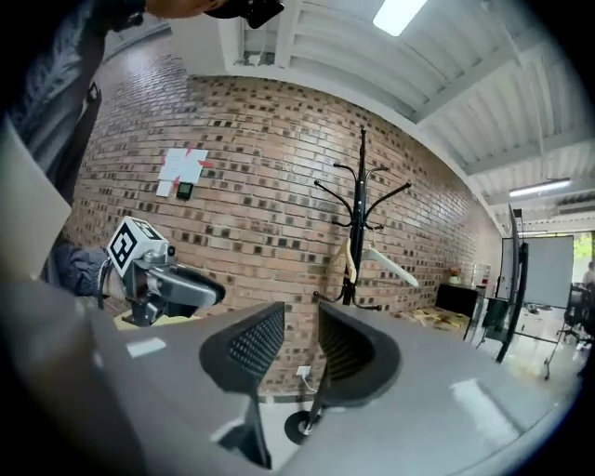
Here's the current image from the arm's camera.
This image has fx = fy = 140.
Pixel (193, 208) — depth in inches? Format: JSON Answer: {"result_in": 25.0}
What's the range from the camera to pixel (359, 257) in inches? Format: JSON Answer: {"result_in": 20.4}
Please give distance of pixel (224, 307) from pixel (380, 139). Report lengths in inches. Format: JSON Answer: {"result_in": 61.8}
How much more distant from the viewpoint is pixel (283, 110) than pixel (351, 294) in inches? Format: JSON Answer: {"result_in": 9.8}
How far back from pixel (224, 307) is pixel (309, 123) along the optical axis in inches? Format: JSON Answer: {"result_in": 5.9}
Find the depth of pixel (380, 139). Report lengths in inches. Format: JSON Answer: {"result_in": 36.2}
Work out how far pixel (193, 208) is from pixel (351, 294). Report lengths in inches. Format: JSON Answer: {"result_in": 33.8}
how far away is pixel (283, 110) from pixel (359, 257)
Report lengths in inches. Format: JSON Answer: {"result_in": 39.9}
